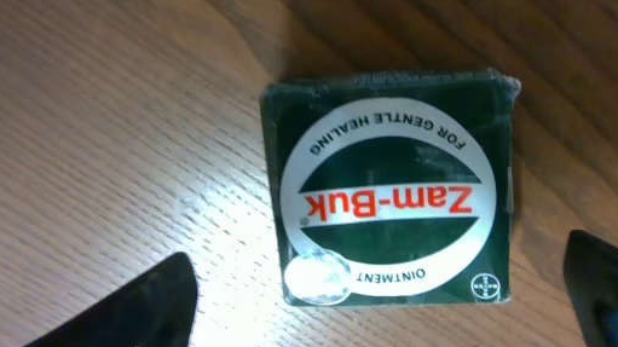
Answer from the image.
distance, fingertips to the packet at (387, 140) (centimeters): 3.3
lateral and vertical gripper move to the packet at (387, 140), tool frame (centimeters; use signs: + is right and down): 0.5, -2.7
